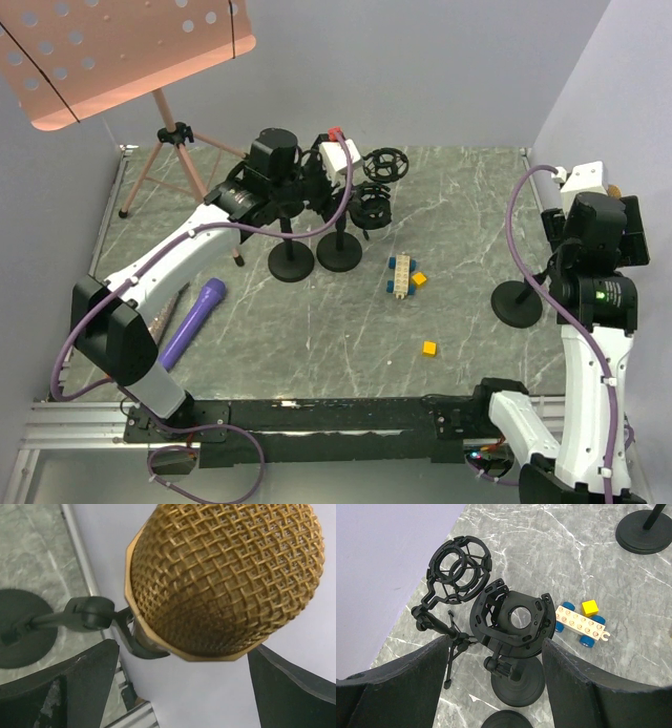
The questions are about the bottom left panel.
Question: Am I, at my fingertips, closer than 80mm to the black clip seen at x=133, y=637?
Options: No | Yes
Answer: Yes

